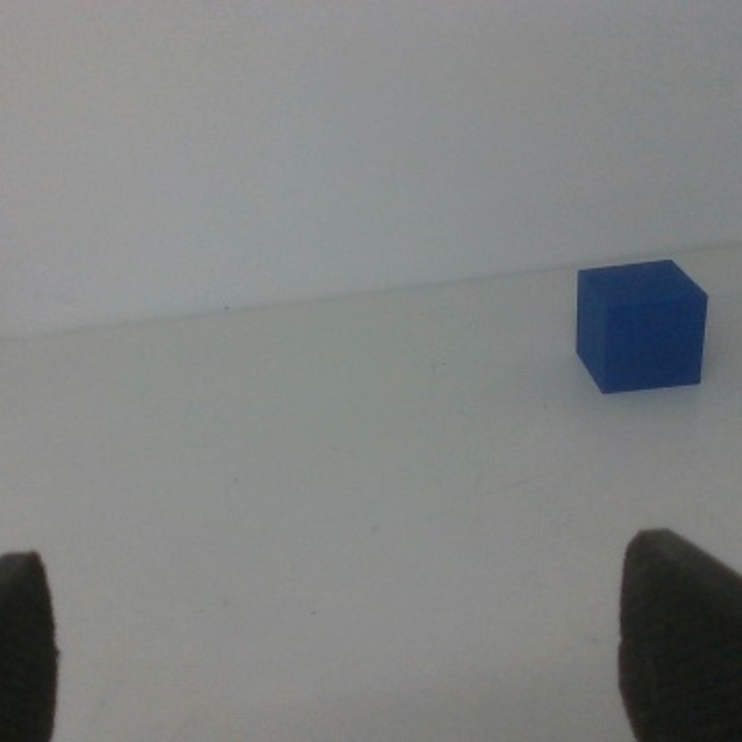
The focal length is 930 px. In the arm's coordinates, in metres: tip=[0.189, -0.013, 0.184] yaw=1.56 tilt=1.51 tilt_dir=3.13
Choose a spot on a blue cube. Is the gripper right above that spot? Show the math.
Blue cube: at (642, 301)
Going straight down, the gripper lands: below the picture
Offset right in the picture ≈ 0.150 m
Offset up in the picture ≈ 0.342 m
Picture right, in the arm's axes = (cos(yaw), sin(yaw)) = (cos(1.56), sin(1.56)) = (0.011, 1.000)
Picture up, in the arm's axes = (-sin(yaw), cos(yaw)) = (-1.000, 0.011)
Move = offset right × picture right + offset up × picture up = 0.150 × (0.011, 1.000) + 0.342 × (-1.000, 0.011) = (-0.340, 0.154) m
Target = tip + move = (0.189, -0.013) + (-0.340, 0.154) = (-0.151, 0.141) m
Distance to move = √((-0.340)² + 0.154²) = 0.373 m
Lined up (within 0.02 m)? 0.373 ≥ 0.02, so no
